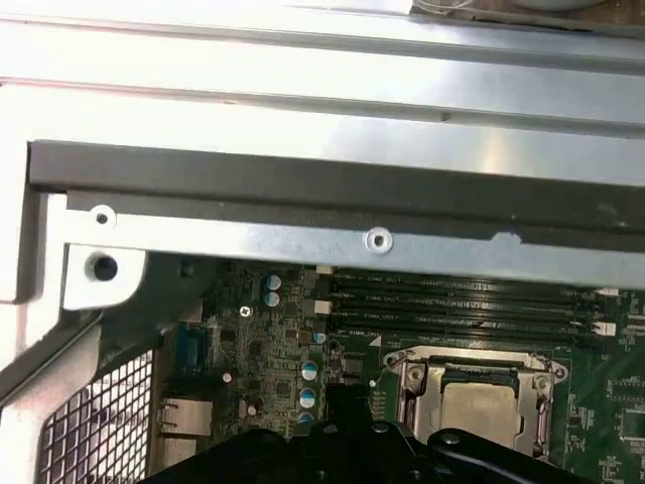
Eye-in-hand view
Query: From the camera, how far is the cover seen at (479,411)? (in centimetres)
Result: 21.2 cm
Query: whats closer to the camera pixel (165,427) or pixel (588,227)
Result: pixel (588,227)
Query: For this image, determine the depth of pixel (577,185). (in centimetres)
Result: 7.1 cm
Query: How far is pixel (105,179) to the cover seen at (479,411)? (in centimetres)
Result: 21.2 cm
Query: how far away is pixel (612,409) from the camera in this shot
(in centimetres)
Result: 22.0 cm
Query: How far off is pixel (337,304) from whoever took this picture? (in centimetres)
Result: 21.6 cm
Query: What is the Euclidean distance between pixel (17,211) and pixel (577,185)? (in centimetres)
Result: 10.0 cm
